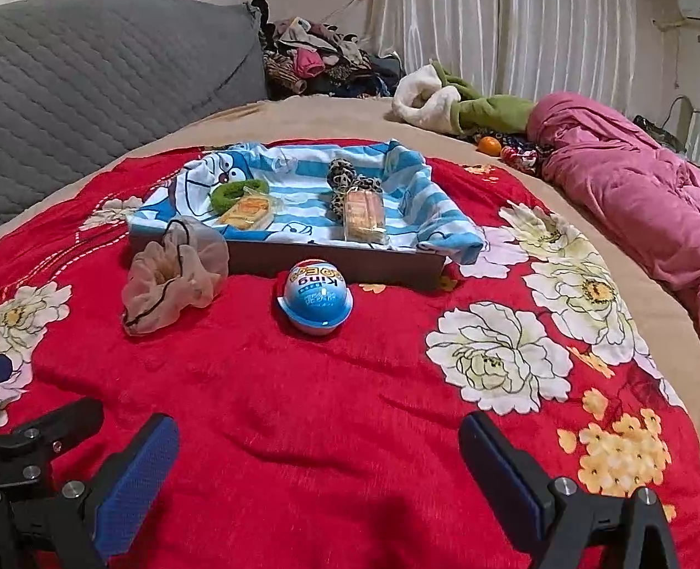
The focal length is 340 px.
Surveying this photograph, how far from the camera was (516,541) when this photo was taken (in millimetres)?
60

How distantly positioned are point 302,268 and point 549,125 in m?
0.78

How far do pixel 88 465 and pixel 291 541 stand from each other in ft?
0.39

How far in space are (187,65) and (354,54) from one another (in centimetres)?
119.4

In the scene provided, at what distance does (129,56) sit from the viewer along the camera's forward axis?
2.265ft

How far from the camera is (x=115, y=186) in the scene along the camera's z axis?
449mm

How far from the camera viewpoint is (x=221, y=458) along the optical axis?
14.5 centimetres

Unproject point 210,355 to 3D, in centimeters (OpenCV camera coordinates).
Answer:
(-9.0, 4.5, 20.3)

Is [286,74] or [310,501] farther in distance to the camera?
[286,74]

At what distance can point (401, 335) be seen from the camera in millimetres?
237

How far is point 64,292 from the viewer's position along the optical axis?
0.24 m

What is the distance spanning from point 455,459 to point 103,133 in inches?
39.99

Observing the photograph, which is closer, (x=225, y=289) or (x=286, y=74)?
(x=225, y=289)

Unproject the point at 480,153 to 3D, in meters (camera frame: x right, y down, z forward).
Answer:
(0.350, -0.351, 0.810)

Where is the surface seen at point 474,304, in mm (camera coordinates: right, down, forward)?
(103, 15, 268)

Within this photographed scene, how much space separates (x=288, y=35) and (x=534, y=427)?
7.193 ft

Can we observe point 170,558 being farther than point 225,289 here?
No

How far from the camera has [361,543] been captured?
0.385ft

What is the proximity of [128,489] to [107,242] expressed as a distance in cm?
36.7

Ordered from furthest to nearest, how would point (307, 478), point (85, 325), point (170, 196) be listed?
point (170, 196) > point (85, 325) > point (307, 478)

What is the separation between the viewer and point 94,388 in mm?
169

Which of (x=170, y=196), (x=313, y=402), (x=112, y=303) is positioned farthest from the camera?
(x=170, y=196)

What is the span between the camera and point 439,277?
0.957ft
